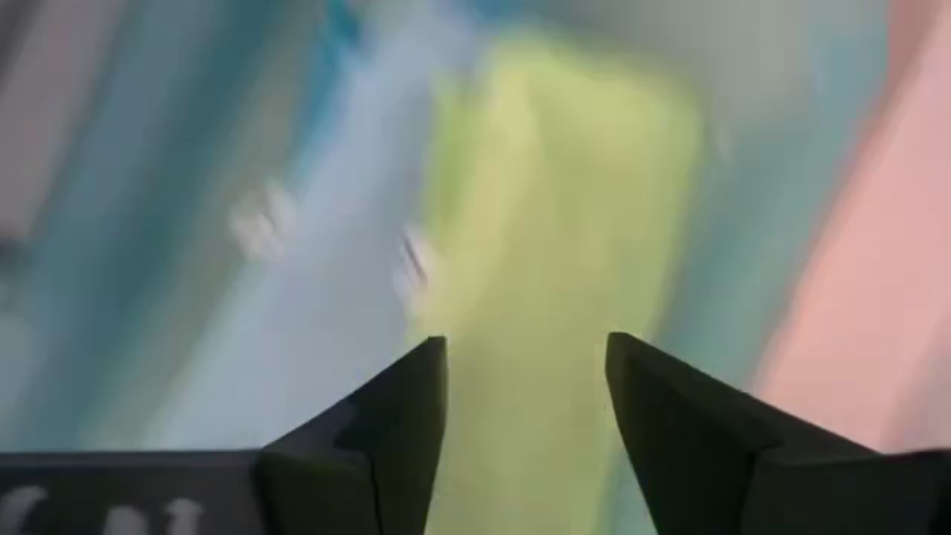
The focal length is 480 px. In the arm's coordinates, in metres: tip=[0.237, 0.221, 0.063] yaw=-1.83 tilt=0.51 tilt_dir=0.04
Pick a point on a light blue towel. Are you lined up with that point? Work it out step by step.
Light blue towel: at (335, 311)
Spot straight below the gripper: (538, 350)
Error right in the image: about -0.080 m
Error up in the image: about 0.015 m
Image right, in the arm's axes = (cos(yaw), sin(yaw)) = (cos(-1.83), sin(-1.83)) = (-0.256, -0.967)
Image up, in the arm's axes = (-sin(yaw), cos(yaw)) = (0.967, -0.256)
Move = error right * image right + error up * image up = -0.080 * (-0.256, -0.967) + 0.015 * (0.967, -0.256) = (0.035, 0.074) m
Goal = tip + move = (0.237, 0.221) + (0.035, 0.074) = (0.272, 0.295) m
Distance to move = sqrt(0.035^2 + 0.074^2) = 0.082 m
Lined up (within 0.02 m)? 0.082 >= 0.02, so no
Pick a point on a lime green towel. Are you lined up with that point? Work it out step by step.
Lime green towel: at (572, 208)
Spot straight below the gripper: (538, 350)
Error right in the image: about 0.013 m
Error up in the image: about 0.051 m
Image right, in the arm's axes = (cos(yaw), sin(yaw)) = (cos(-1.83), sin(-1.83)) = (-0.256, -0.967)
Image up, in the arm's axes = (-sin(yaw), cos(yaw)) = (0.967, -0.256)
Move = error right * image right + error up * image up = 0.013 * (-0.256, -0.967) + 0.051 * (0.967, -0.256) = (0.046, -0.026) m
Goal = tip + move = (0.237, 0.221) + (0.046, -0.026) = (0.283, 0.195) m
Distance to move = sqrt(0.046^2 + (-0.026)^2) = 0.053 m
Lined up (within 0.02 m)? 0.053 >= 0.02, so no
